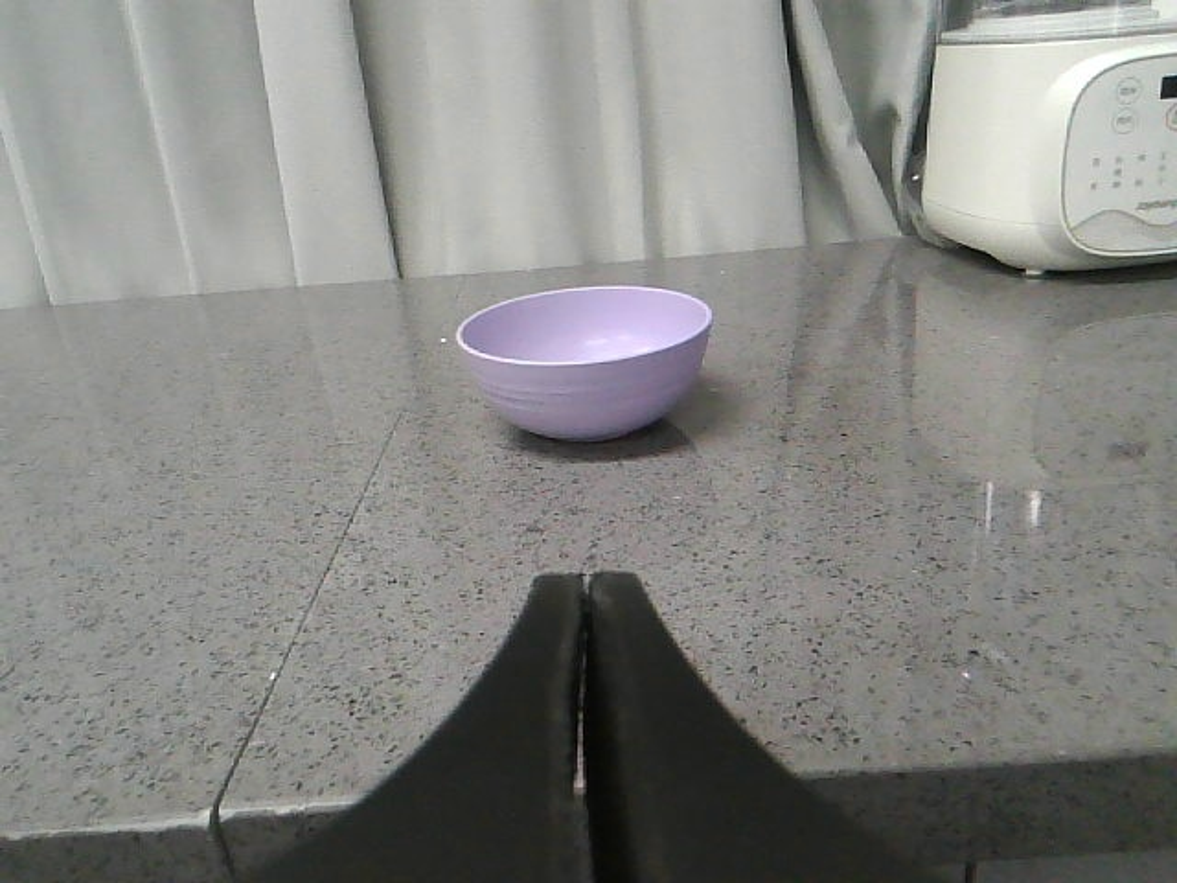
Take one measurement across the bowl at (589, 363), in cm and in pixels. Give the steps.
Physical size ≈ 11.2 cm
Opposite edges: (471, 369), (700, 359)
Size in pixels = √((700 - 471)² + (369 - 359)²) = 229 px
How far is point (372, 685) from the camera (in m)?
0.307
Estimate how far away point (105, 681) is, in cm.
32.3
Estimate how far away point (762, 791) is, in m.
0.071
